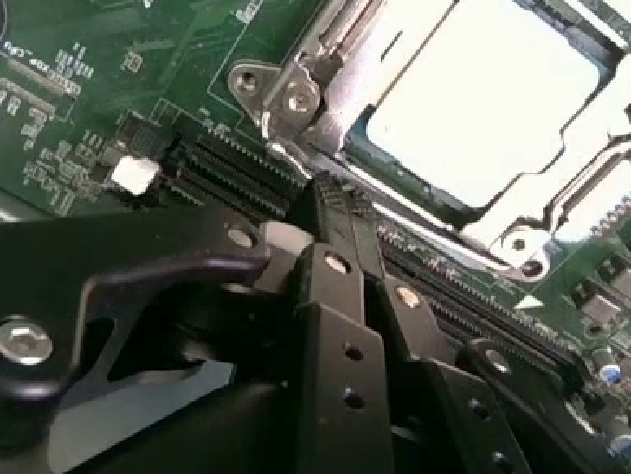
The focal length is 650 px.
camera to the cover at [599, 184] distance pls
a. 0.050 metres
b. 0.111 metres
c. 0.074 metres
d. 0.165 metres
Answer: d
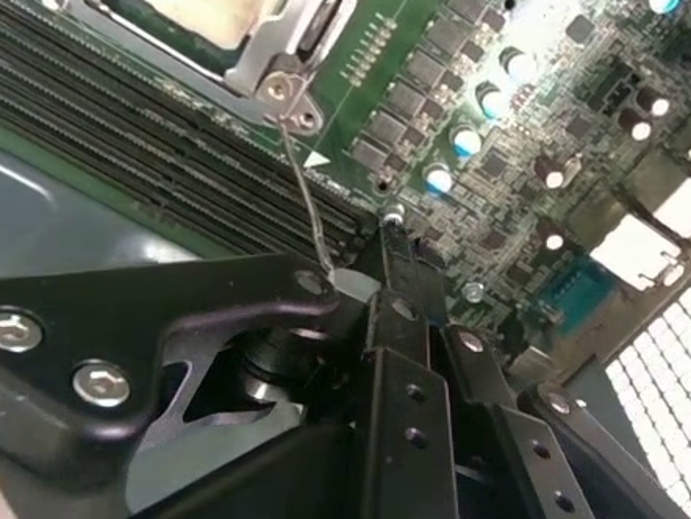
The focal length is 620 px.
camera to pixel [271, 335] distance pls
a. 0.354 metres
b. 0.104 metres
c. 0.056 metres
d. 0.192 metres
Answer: b
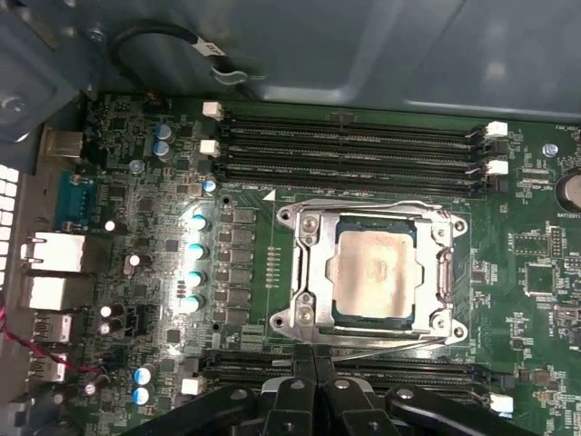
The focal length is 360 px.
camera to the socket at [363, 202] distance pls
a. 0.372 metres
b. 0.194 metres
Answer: b
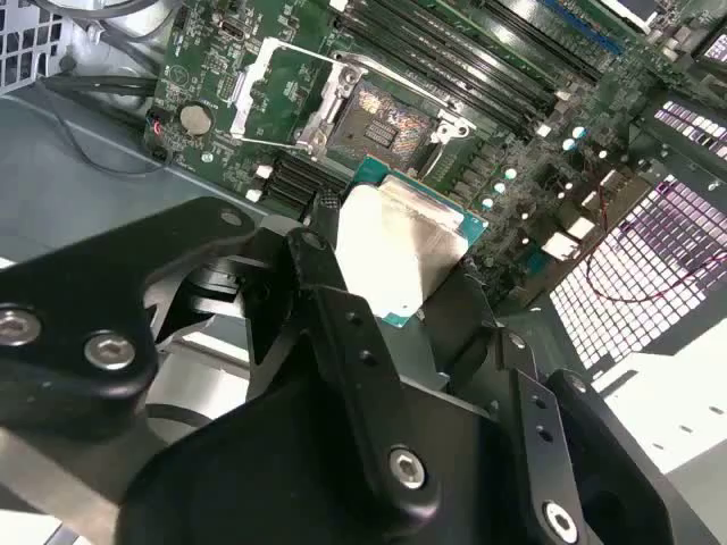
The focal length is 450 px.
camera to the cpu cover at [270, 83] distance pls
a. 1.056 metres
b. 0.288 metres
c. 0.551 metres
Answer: b
